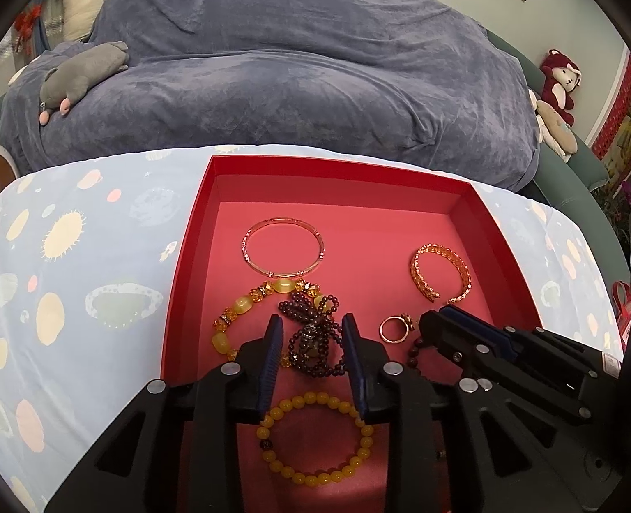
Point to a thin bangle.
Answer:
(284,247)

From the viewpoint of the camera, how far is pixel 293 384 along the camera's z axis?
0.14 meters

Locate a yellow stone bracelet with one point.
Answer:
(239, 308)

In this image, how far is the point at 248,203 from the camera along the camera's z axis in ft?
0.69

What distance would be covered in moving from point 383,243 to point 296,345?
0.383 ft

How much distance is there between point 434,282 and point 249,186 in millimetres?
173

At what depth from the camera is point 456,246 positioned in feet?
0.73

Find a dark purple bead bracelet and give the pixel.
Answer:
(311, 337)

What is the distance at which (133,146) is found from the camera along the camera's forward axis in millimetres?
543

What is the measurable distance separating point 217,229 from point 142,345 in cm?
10.7

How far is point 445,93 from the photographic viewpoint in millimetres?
712

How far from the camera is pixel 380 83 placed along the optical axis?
0.62 metres

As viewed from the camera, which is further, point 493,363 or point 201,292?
point 201,292

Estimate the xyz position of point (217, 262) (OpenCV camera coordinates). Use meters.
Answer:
(-0.071, 0.005, 0.175)

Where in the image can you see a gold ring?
(395, 329)

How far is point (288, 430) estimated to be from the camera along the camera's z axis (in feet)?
0.39

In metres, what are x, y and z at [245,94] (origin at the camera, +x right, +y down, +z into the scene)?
(-0.177, -0.415, 0.535)

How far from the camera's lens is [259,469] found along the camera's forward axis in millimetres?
103

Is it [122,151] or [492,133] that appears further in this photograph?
[492,133]

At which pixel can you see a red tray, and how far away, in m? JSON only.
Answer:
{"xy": [196, 218], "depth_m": 0.144}

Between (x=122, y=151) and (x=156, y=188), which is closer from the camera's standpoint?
(x=156, y=188)

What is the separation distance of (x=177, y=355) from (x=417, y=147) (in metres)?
0.80

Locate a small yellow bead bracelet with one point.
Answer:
(315, 440)
